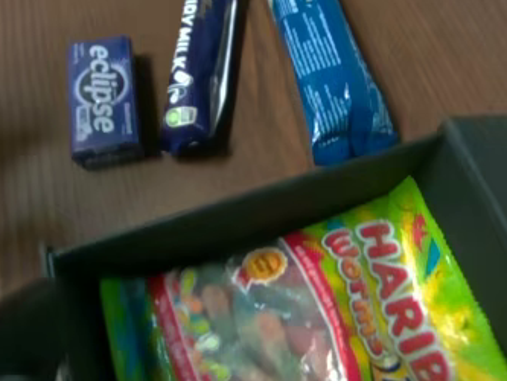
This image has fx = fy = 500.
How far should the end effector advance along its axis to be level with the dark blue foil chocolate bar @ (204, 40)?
23 cm
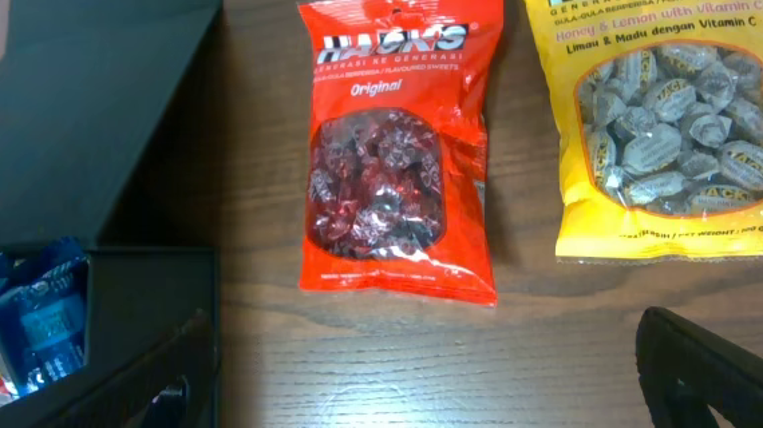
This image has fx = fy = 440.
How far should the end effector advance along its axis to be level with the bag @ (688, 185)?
10 cm
